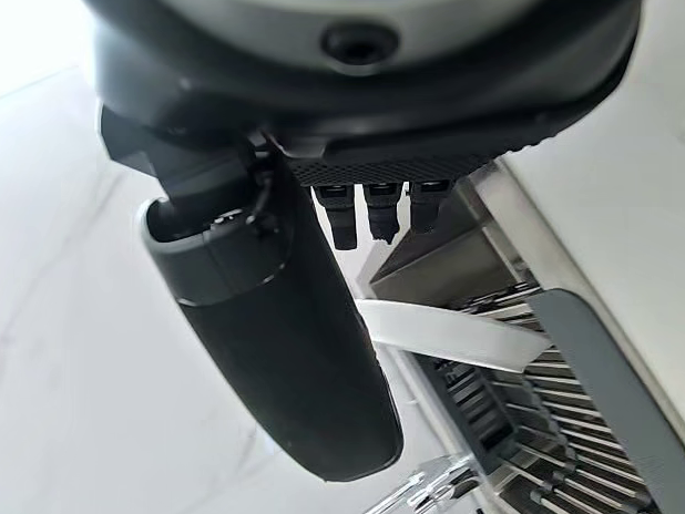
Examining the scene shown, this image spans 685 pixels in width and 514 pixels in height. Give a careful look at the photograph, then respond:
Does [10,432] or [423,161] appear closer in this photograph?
[423,161]

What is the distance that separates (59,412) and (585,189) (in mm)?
703

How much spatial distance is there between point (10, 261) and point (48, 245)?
0.213ft

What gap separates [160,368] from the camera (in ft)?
1.720

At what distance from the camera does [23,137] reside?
620 mm

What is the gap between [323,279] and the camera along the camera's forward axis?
6.3cm

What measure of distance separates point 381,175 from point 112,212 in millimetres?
649

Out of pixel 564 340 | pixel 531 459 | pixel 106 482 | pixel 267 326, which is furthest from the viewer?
pixel 106 482

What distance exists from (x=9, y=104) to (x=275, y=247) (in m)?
0.902

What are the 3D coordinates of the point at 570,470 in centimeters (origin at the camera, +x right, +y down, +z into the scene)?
(21.7, 20.4, 30.4)

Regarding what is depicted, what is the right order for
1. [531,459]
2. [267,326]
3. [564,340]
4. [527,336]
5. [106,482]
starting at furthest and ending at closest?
1. [106,482]
2. [531,459]
3. [527,336]
4. [564,340]
5. [267,326]

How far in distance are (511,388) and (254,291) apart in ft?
1.280

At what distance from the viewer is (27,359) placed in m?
0.516

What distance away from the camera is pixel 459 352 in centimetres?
23.8

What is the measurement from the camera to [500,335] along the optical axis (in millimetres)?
229

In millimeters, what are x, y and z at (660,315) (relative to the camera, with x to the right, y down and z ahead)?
(117, 22, 120)

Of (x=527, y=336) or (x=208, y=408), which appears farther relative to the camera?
(x=208, y=408)

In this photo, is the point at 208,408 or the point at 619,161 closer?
the point at 619,161

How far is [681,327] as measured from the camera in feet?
0.375

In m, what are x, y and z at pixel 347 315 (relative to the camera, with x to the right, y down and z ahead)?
(0.001, 0.012, 0.068)

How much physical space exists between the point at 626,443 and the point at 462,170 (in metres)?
0.166

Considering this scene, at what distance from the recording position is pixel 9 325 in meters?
0.527

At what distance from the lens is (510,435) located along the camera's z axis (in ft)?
1.223
